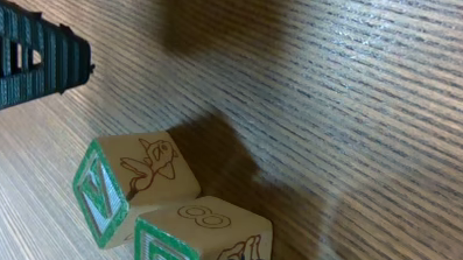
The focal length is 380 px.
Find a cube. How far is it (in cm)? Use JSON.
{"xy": [135, 178], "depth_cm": 12.4}
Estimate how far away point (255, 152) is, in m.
0.119
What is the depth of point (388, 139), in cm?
9.1
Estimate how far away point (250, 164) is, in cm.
12.1
